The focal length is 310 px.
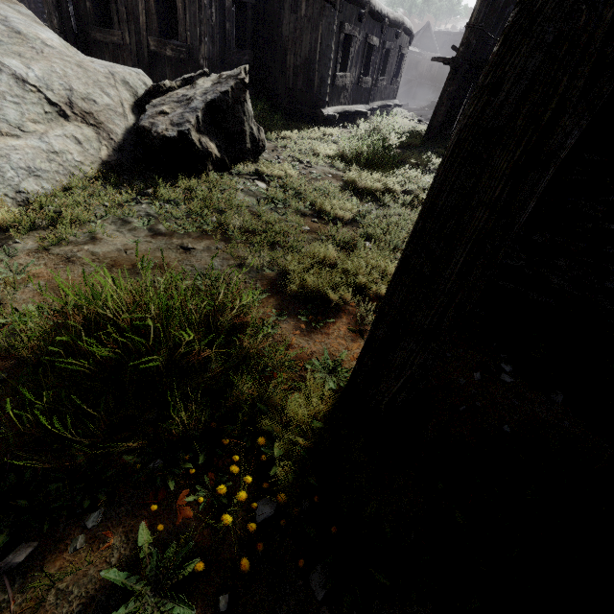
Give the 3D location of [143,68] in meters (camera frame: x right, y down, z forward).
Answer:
(-4.62, -6.73, 8.66)

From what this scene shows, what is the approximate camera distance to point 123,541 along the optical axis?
1400 mm

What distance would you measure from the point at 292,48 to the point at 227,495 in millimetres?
11064

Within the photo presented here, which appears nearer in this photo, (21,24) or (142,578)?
(142,578)

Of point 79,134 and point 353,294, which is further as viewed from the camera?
point 79,134

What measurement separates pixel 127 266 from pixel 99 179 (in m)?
1.92

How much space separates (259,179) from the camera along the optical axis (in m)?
5.39

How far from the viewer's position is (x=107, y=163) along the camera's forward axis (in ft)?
15.0

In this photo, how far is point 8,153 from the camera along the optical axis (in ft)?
11.3

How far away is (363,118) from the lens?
1209cm

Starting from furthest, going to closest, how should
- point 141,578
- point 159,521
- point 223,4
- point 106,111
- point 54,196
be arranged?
point 223,4, point 106,111, point 54,196, point 159,521, point 141,578

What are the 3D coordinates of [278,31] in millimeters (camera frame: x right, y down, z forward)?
(-810, -7896, 8789)

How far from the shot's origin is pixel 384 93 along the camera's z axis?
1400 cm

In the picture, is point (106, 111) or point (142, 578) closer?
point (142, 578)

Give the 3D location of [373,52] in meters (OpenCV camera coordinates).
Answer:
(2.44, -9.33, 11.25)

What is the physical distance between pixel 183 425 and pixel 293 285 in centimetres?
146

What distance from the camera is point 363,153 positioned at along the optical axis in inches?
280

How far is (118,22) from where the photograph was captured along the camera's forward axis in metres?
8.33

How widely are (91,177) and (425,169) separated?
7.29 metres

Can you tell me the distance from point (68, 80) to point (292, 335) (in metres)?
5.05

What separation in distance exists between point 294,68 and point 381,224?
7565mm

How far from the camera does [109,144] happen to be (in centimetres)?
464

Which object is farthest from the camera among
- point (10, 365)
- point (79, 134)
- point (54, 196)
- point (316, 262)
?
point (79, 134)
